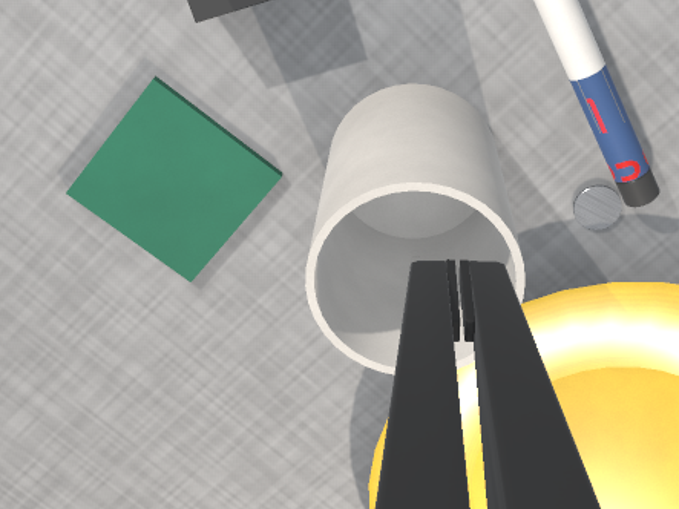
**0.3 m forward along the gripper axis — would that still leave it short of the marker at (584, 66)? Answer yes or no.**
no

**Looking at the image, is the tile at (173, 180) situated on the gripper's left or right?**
left

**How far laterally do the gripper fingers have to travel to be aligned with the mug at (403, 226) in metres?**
left by 0.007

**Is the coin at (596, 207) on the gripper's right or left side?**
right

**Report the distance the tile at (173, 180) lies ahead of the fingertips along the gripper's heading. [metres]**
0.240

